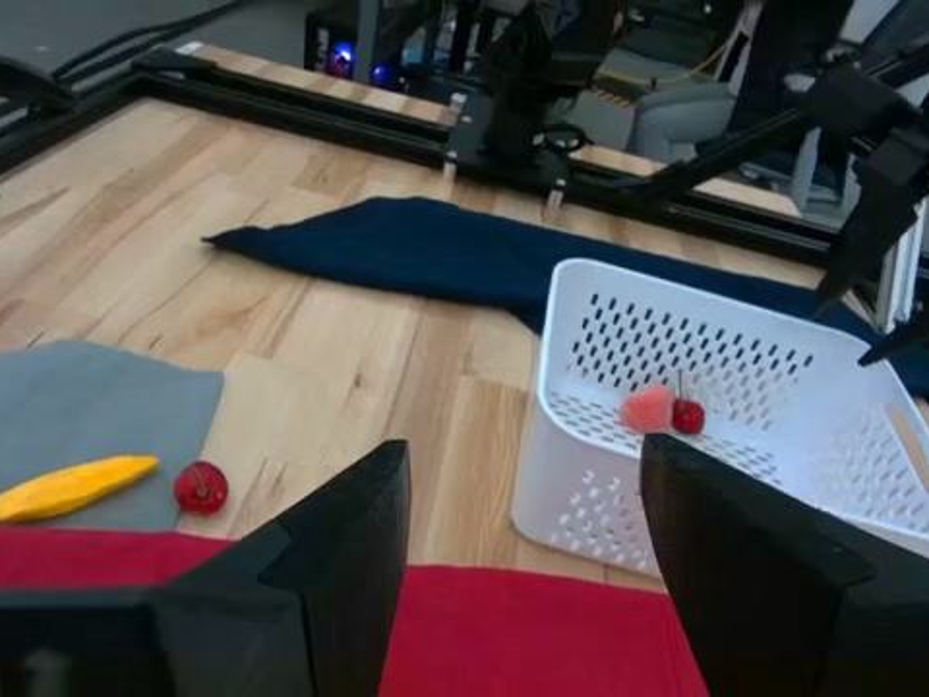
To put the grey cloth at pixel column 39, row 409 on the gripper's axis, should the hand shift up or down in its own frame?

Down

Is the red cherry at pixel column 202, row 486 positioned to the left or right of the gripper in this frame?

Left

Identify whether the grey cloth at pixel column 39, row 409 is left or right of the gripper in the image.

Left

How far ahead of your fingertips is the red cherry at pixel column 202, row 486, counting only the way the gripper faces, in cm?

About 14.5cm

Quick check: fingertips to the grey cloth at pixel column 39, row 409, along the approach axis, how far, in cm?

About 17.0cm

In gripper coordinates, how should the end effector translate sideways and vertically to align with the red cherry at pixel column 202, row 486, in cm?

12.8cm left and 9.5cm down

